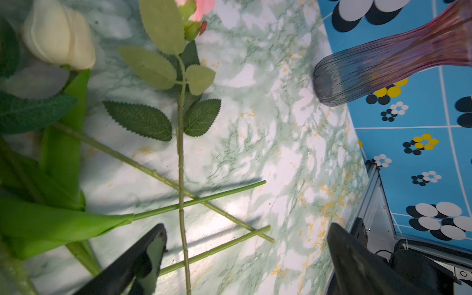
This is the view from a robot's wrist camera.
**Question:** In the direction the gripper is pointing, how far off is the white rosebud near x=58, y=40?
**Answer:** 6.0 cm.

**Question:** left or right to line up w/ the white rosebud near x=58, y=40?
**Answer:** Left.

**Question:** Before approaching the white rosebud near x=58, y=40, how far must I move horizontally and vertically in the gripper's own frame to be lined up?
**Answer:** Left: 12.1 cm / up: 9.3 cm.

